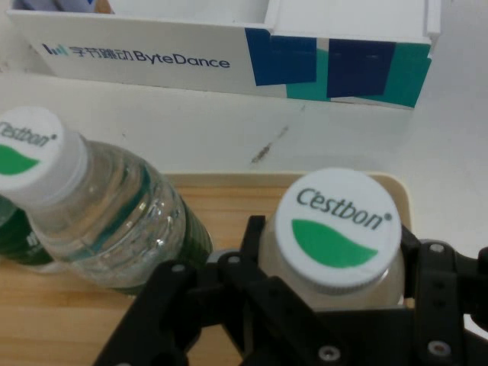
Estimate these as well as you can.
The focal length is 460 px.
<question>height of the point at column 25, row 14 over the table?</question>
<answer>8.0 cm.</answer>
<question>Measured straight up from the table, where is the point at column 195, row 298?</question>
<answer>18.8 cm.</answer>
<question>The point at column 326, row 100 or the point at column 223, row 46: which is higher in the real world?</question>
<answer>The point at column 223, row 46.</answer>
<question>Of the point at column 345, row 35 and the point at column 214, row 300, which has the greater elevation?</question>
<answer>The point at column 214, row 300.</answer>
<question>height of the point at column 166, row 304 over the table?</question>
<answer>20.2 cm.</answer>
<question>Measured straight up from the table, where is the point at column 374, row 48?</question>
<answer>6.9 cm.</answer>
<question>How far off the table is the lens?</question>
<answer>32.2 cm.</answer>
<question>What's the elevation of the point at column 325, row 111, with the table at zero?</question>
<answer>0.0 cm.</answer>
